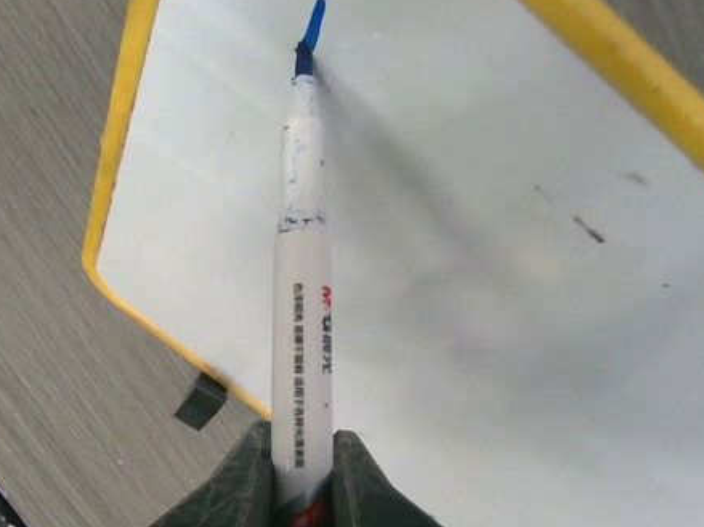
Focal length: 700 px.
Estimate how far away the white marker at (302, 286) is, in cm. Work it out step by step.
Physical span: about 8.0 cm
Endpoints: (302, 40), (302, 495)
Apparent span = 495 - 40 = 455 px
Distance = focal length * physical span / apparent span = 700 * 8.0 / 455 = 12.3 cm
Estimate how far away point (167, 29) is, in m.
0.139
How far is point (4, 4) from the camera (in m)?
0.264
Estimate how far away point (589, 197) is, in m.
0.118
